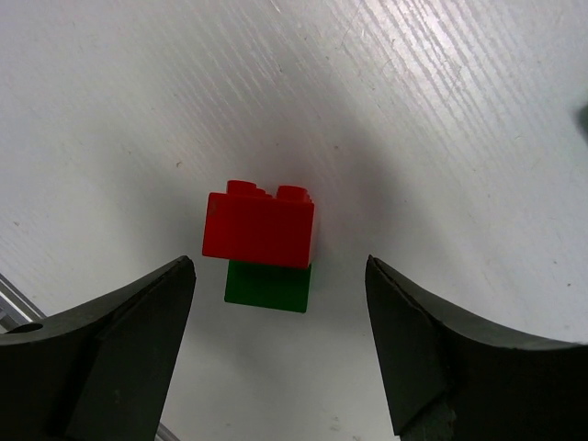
Prompt: Robot, is the red brick near <260, 234> under 70 mm from your finger tips? (yes/no)
Response: Yes.

Prompt: Tell me how far the end effector's fingertips are from the green brick near <268, 286>. [mm] Digits only.
Response: 13

